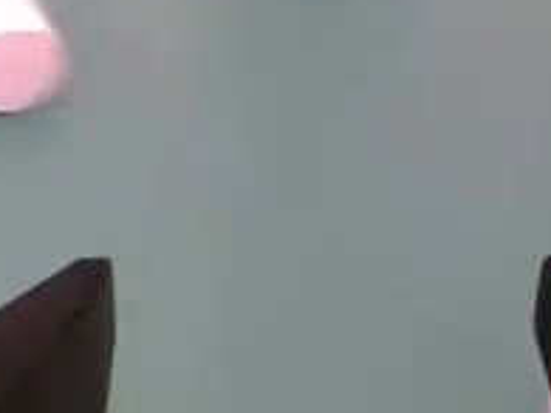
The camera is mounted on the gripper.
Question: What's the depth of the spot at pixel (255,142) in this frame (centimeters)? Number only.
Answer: 29.9

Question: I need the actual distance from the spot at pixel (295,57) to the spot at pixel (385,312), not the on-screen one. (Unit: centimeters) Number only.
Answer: 12.1

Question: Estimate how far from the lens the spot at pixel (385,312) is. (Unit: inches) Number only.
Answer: 10.0

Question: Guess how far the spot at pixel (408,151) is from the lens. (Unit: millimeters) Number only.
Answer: 309

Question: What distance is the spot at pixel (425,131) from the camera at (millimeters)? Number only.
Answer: 318

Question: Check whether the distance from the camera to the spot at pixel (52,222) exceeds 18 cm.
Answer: Yes.

